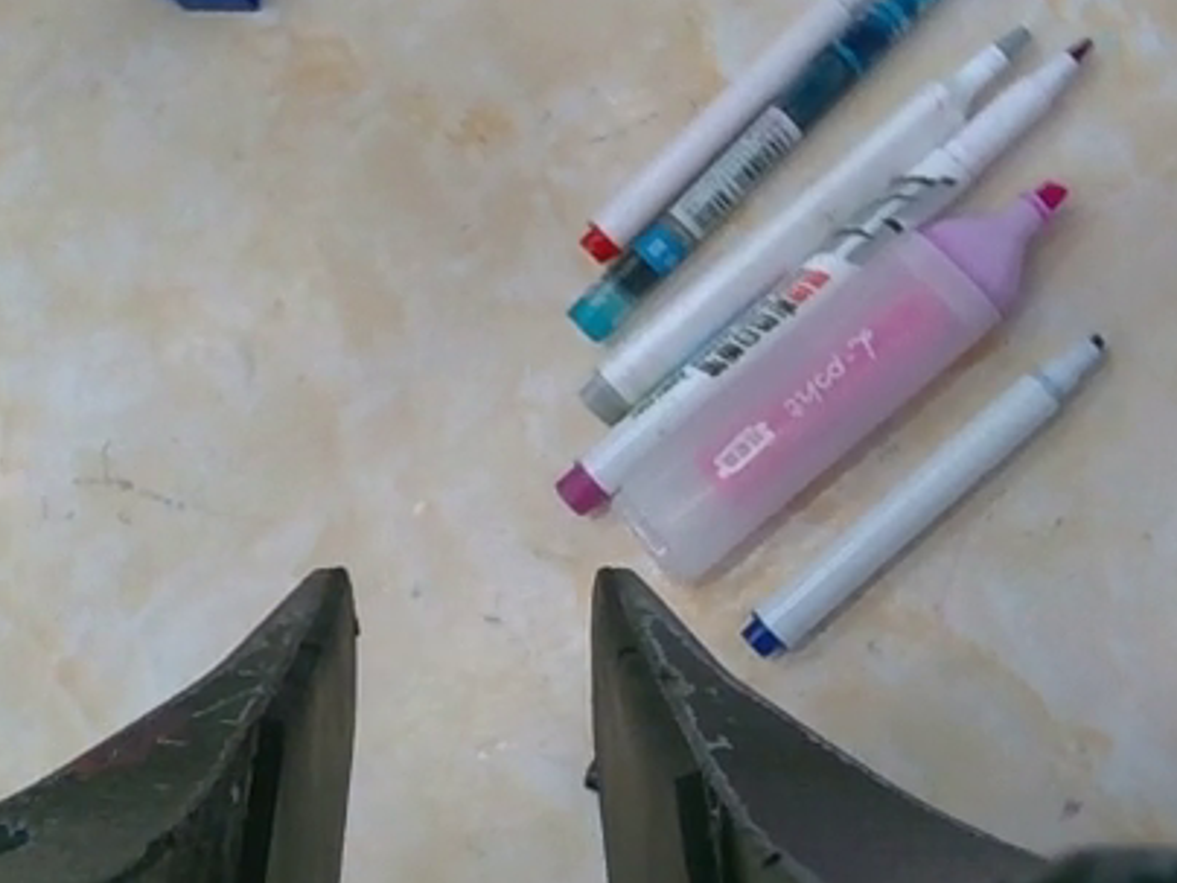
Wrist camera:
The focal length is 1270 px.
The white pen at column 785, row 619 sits 0.235 m from the camera.
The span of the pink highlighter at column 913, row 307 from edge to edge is 0.025 m.
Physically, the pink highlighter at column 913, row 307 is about 0.102 m in length.
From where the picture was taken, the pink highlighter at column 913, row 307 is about 0.233 m away.
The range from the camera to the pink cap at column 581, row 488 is 0.254 m.
